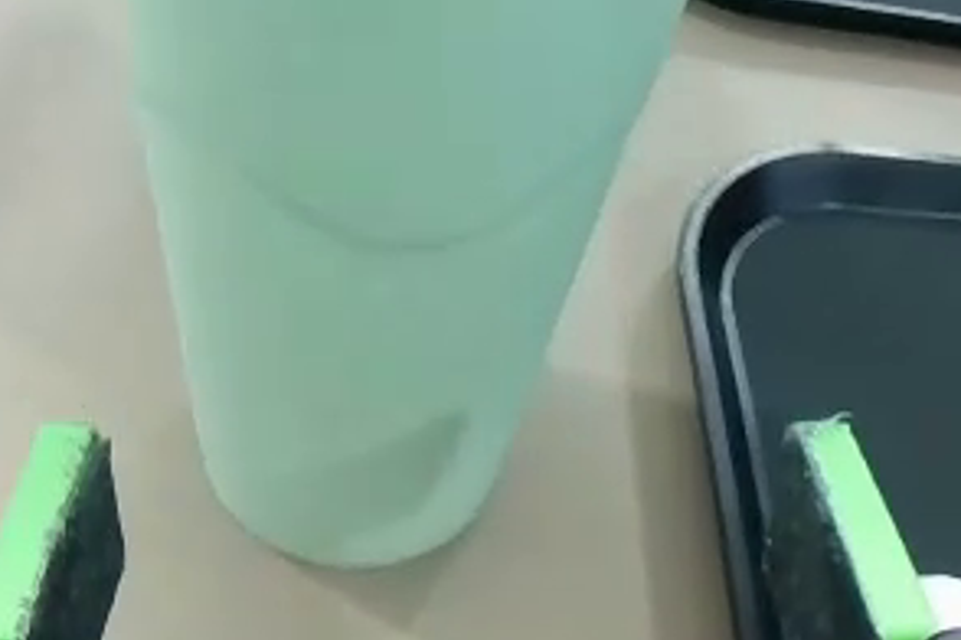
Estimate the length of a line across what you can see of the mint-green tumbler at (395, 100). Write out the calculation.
Physical span ≈ 7.1 cm
Edge pixels: (125, 1), (610, 179)
Span in the image = √((610 − 125)² + (179 − 1)²) = 517 px
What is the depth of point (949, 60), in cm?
40.1
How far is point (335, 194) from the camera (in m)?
0.150
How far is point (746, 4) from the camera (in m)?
0.397
